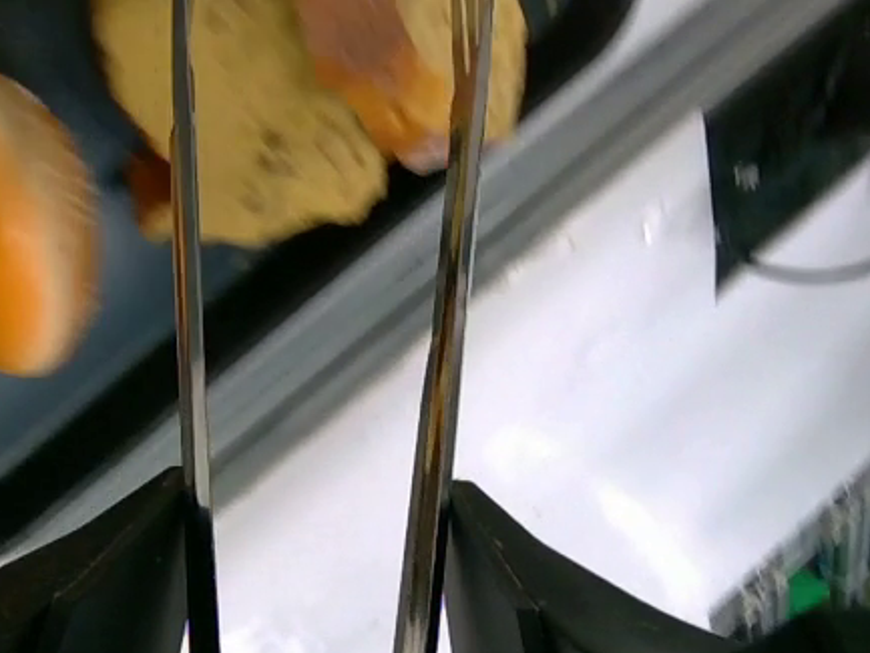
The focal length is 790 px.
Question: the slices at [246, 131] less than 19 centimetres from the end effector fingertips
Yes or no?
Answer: yes

